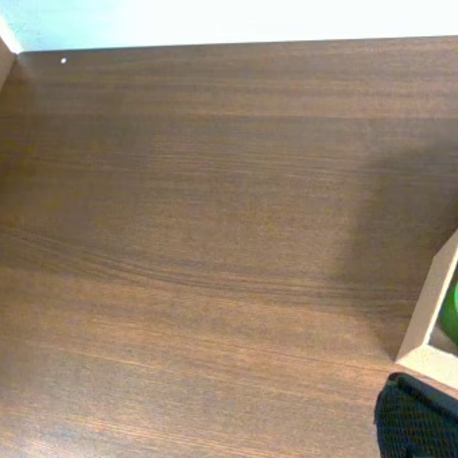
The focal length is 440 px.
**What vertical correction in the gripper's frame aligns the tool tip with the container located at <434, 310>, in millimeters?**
The gripper's vertical error to the container located at <434, 310>, expressed in its own frame, is 158 mm down.

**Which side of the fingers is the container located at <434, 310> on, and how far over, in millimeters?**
The side offset from the fingertips to the container located at <434, 310> works out to 240 mm right.

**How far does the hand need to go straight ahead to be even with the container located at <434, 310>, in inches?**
Only counting the approach direction, the container located at <434, 310> is forward of the fingertip plane by 10.3 in.

